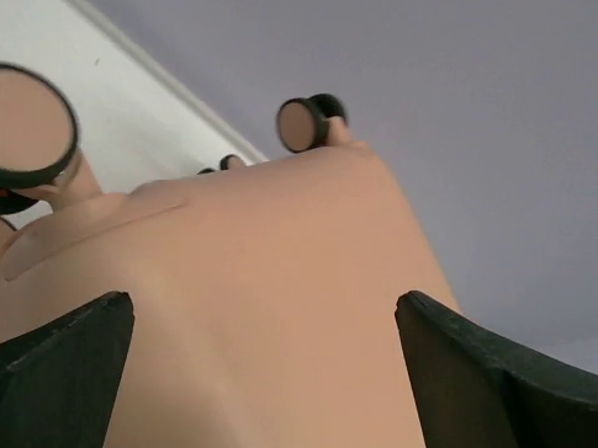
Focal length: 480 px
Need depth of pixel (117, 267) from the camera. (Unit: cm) Around 21.4 cm.
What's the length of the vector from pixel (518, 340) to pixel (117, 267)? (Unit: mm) Around 965 mm.
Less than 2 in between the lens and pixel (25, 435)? No.
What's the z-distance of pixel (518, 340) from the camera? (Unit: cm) Around 99.1 cm.
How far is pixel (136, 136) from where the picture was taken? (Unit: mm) Around 528 mm.
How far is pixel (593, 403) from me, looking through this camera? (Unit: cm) Around 6.3 cm.
